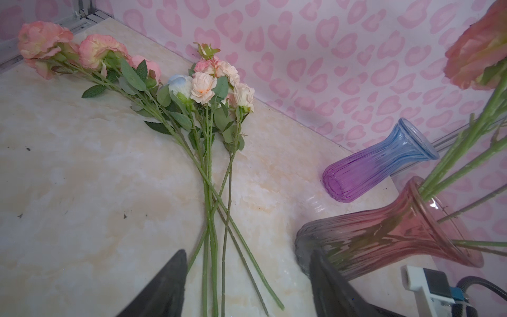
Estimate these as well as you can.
[request] To separate the red vase from the gripper, is it good advice to move the red vase toward the camera image's right?
[reply] yes
[request] Which word, right or left, makes 'the peach-pink bloom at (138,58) is not to the ___ of the gripper' false from the camera's view?
[reply] left
[request] Suppose the picture is drawn on a screen starting at its top row. Which shows up first, the peach-pink bloom or the red vase?
[reply] the peach-pink bloom
[request] If the red vase were spun around to face directly toward the peach-pink rose at (97,44), which side of the picture would it be facing, right or left?
[reply] left
